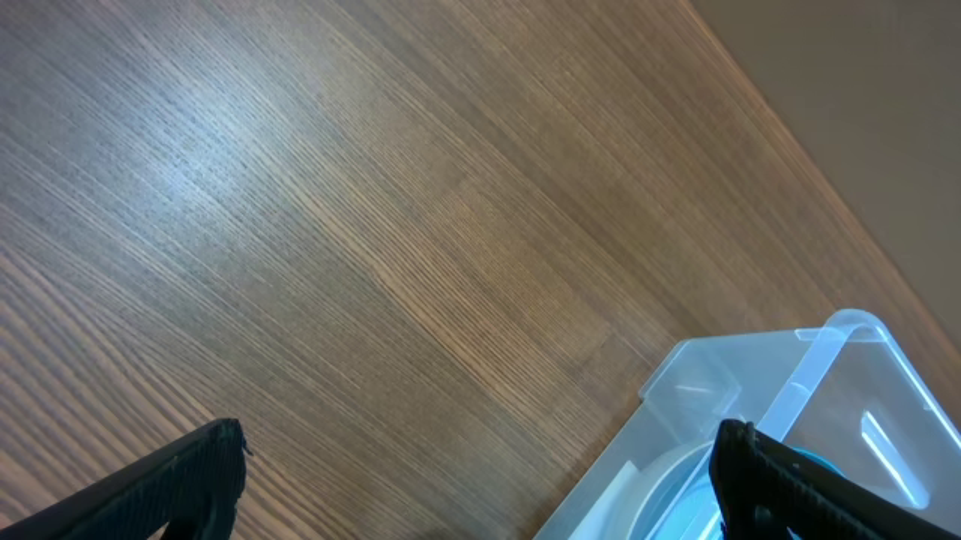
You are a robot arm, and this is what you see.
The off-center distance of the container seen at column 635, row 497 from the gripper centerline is 11 cm to the right.
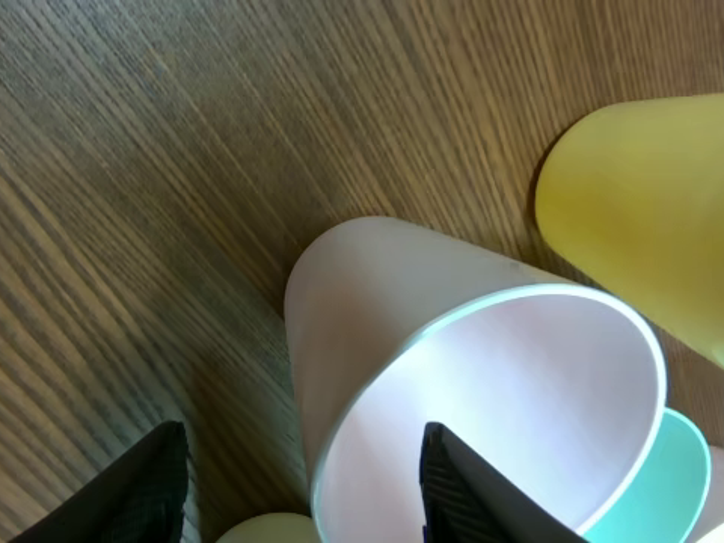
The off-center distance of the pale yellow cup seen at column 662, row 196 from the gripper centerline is 9 cm to the right.
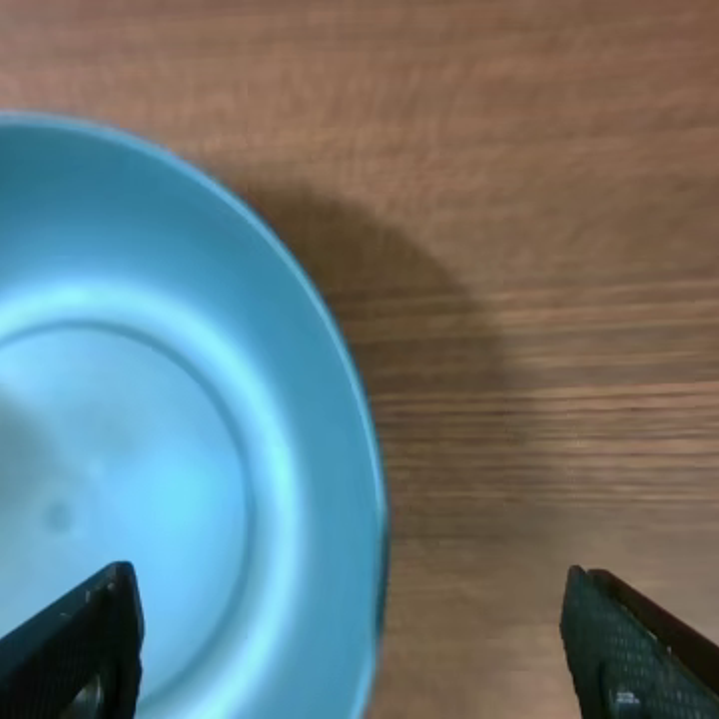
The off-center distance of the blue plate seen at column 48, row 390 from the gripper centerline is 10 cm to the left.
